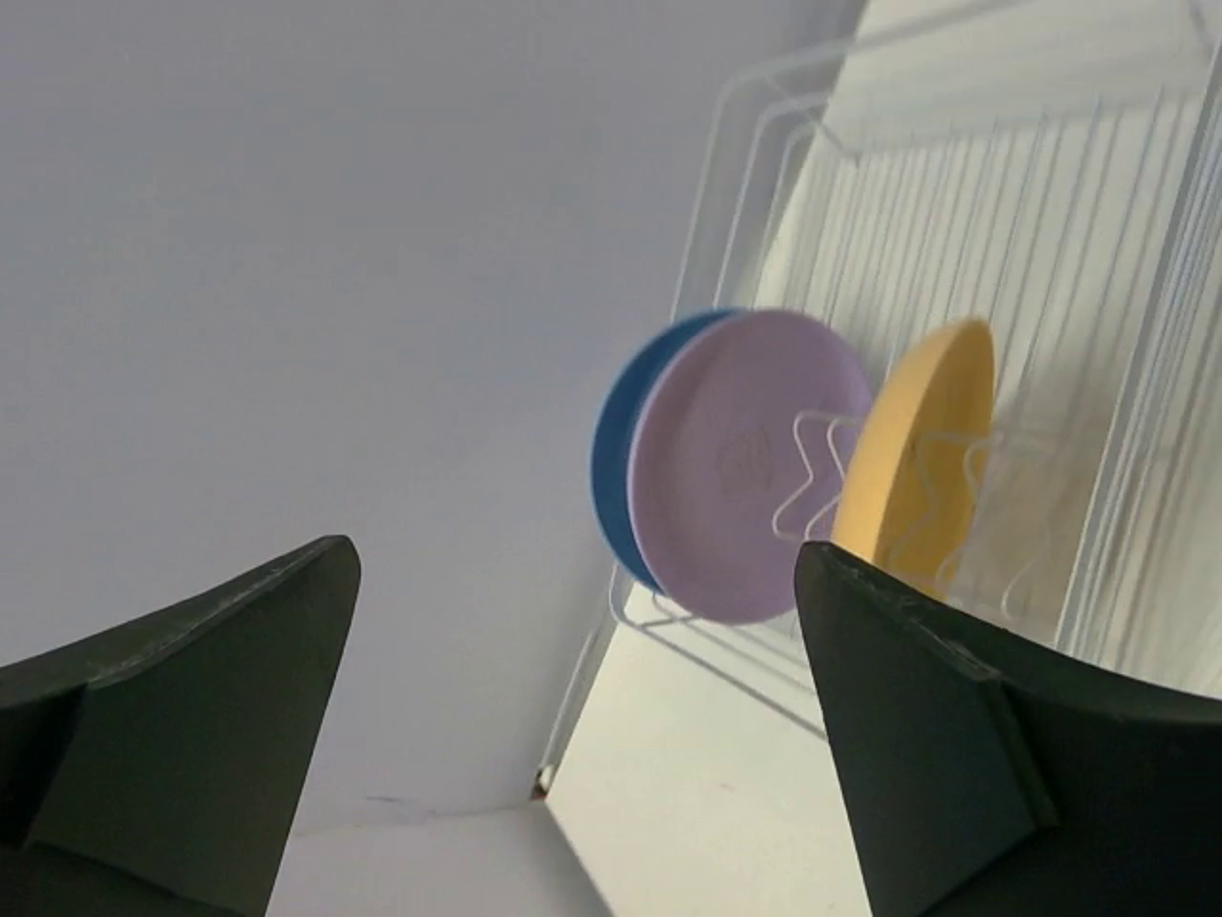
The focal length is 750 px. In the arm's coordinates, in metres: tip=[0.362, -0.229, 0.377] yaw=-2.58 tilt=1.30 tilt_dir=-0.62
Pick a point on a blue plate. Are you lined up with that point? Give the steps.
Blue plate: at (621, 409)
Going straight down, the gripper lands at: (1200, 602)
Offset right in the image ≈ -0.223 m
Offset up in the image ≈ 0.118 m
Image right, in the arm's axes = (cos(yaw), sin(yaw)) = (cos(-2.58), sin(-2.58)) = (-0.846, -0.533)
Image up, in the arm's axes = (-sin(yaw), cos(yaw)) = (0.533, -0.846)
Move = offset right × image right + offset up × image up = -0.223 × (-0.846, -0.533) + 0.118 × (0.533, -0.846) = (0.252, 0.019) m
Target = tip + move = (0.362, -0.229) + (0.252, 0.019) = (0.614, -0.210) m
Distance to move = √(0.252² + 0.019²) = 0.253 m
Lined up (within 0.02 m)? 0.253 ≥ 0.02, so no
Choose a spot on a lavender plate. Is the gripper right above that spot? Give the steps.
Lavender plate: at (715, 463)
Going straight down, the gripper lands at: (1200, 602)
Offset right in the image ≈ -0.190 m
Offset up in the image ≈ 0.084 m
Image right, in the arm's axes = (cos(yaw), sin(yaw)) = (cos(-2.58), sin(-2.58)) = (-0.846, -0.533)
Image up, in the arm's axes = (-sin(yaw), cos(yaw)) = (0.533, -0.846)
Move = offset right × image right + offset up × image up = -0.190 × (-0.846, -0.533) + 0.084 × (0.533, -0.846) = (0.206, 0.030) m
Target = tip + move = (0.362, -0.229) + (0.206, 0.030) = (0.568, -0.199) m
Distance to move = √(0.206² + 0.030²) = 0.208 m
Lined up (within 0.02 m)? 0.208 ≥ 0.02, so no
